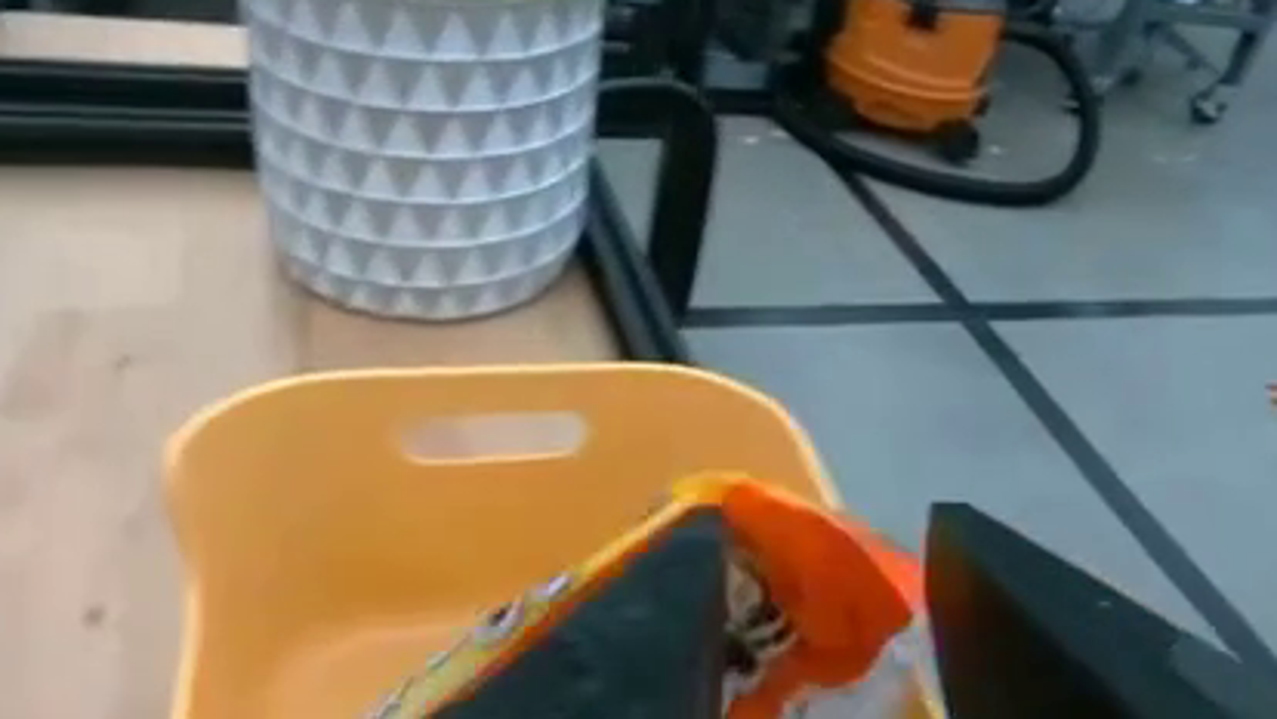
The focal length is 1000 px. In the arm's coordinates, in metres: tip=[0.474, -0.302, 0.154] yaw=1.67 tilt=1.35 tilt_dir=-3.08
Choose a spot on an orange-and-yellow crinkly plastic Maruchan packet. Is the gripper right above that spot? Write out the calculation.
Orange-and-yellow crinkly plastic Maruchan packet: pixel (822, 581)
Going straight down, the gripper lands at: (822, 543)
Gap right in the image ≈ 0.000 m
Gap up in the image ≈ -0.005 m
Image right, in the arm's axes = (cos(yaw), sin(yaw)) = (cos(1.67), sin(1.67)) = (-0.099, 0.995)
Image up, in the arm's axes = (-sin(yaw), cos(yaw)) = (-0.995, -0.099)
Move = gap right · image right + gap up · image up = 0.000 · (-0.099, 0.995) + (-0.005) · (-0.995, -0.099) = (0.005, 0.000) m
Target = tip + move = (0.474, -0.302) + (0.005, 0.000) = (0.479, -0.302) m
Distance to move = √(0.005² + 0.000²) = 0.005 m
Lined up (within 0.02 m)? 0.005 < 0.02, so yes
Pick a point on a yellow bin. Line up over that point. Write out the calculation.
Yellow bin: pixel (390, 495)
Going straight down, the gripper lands at: (822, 543)
Gap right in the image ≈ -0.077 m
Gap up in the image ≈ 0.107 m
Image right, in the arm's axes = (cos(yaw), sin(yaw)) = (cos(1.67), sin(1.67)) = (-0.099, 0.995)
Image up, in the arm's axes = (-sin(yaw), cos(yaw)) = (-0.995, -0.099)
Move = gap right · image right + gap up · image up = -0.077 · (-0.099, 0.995) + 0.107 · (-0.995, -0.099) = (-0.099, -0.087) m
Target = tip + move = (0.474, -0.302) + (-0.099, -0.087) = (0.375, -0.389) m
Distance to move = √((-0.099)² + (-0.087)²) = 0.132 m
Already lined up (within 0.02 m)? 0.132 ≥ 0.02, so no
